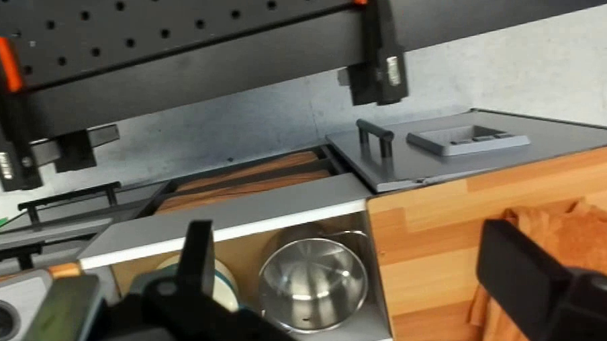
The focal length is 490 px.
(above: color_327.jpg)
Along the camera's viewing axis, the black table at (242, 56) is 37 centimetres out.
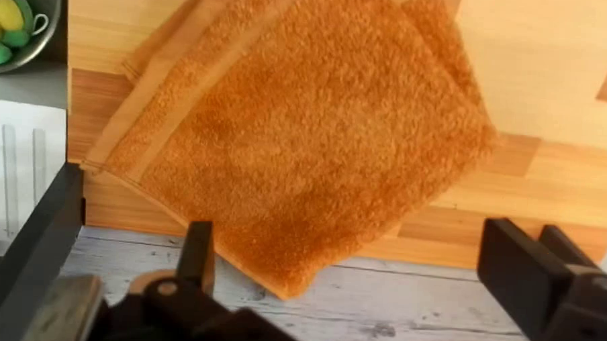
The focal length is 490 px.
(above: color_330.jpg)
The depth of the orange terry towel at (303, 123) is 30 centimetres.
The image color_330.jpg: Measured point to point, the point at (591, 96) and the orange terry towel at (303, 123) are 20 centimetres apart.
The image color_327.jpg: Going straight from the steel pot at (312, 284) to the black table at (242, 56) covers 34 centimetres.
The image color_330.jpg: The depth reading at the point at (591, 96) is 34 centimetres.
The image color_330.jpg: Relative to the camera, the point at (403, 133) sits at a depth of 31 centimetres.
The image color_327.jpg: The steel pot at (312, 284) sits 62 centimetres from the camera.
